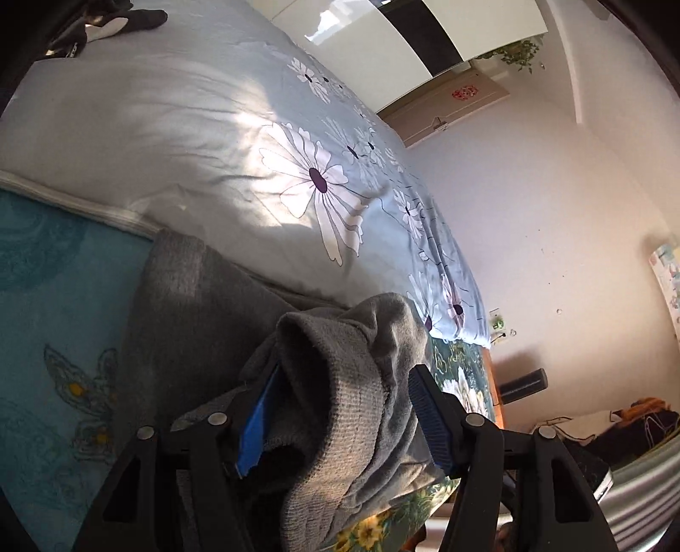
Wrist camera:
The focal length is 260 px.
1. Tell me how far it is between pixel (x=483, y=148) and pixel (x=476, y=177).
(a) 253mm (b) 613mm (c) 953mm (d) 394mm
(d) 394mm
2. Give me the depth of pixel (x=233, y=247).
(a) 101mm (b) 33mm (c) 58mm (d) 177mm
(d) 177mm
3. Could you tell me how far apart pixel (x=414, y=516) and pixel (x=375, y=427) really are?
(a) 255mm (b) 503mm
(a) 255mm
4. Tell which is farther away: pixel (x=375, y=427) or pixel (x=248, y=138).
(a) pixel (x=375, y=427) (b) pixel (x=248, y=138)
(b) pixel (x=248, y=138)
5. How much farther into the scene does pixel (x=476, y=177) lie than pixel (x=414, y=516)?
(a) 557mm (b) 1017mm (c) 305mm (d) 1860mm
(d) 1860mm
